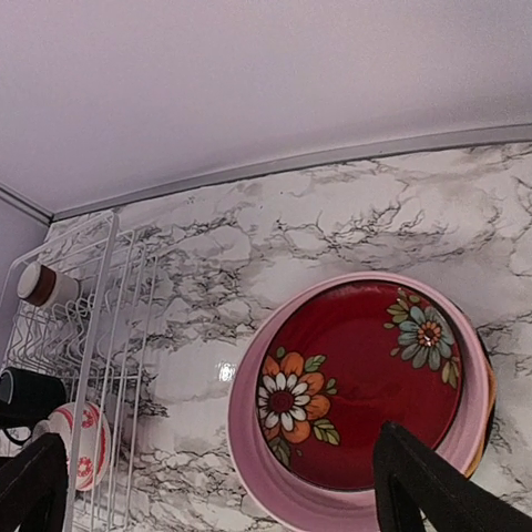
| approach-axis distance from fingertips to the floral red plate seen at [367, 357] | 5.6 in. |
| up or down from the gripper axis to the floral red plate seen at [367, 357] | Down. |
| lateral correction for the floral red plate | Right. |
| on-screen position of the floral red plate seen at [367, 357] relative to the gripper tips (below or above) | Above. |
